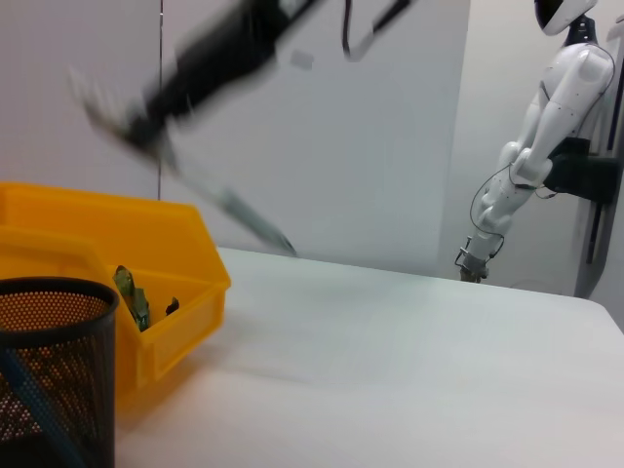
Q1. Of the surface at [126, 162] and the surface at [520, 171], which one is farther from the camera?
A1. The surface at [520, 171]

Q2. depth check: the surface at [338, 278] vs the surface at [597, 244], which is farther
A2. The surface at [597, 244]

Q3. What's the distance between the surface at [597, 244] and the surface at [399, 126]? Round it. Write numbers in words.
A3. Fifty-nine inches

